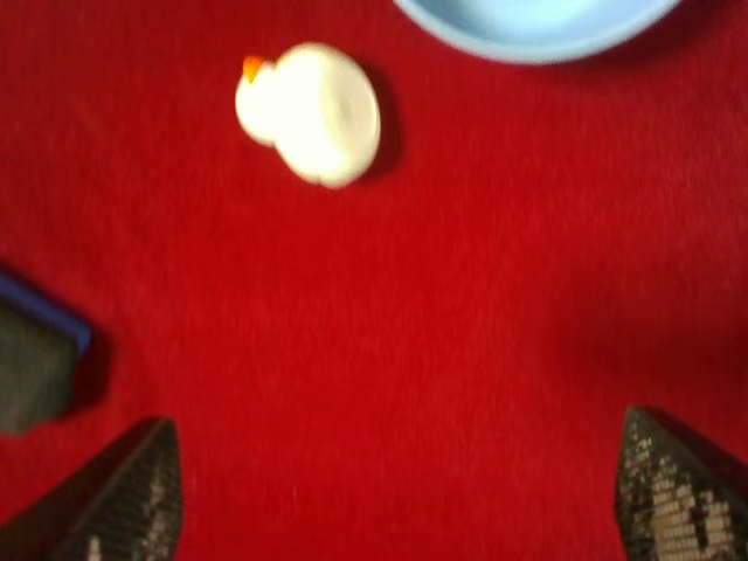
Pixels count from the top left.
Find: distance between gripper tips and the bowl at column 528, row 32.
18.9cm.

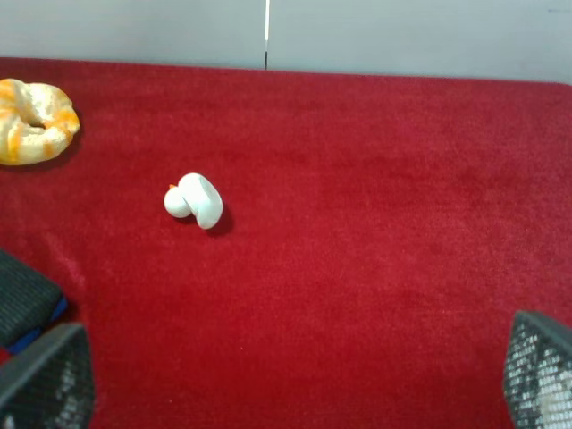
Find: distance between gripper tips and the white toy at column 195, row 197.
36.3cm.

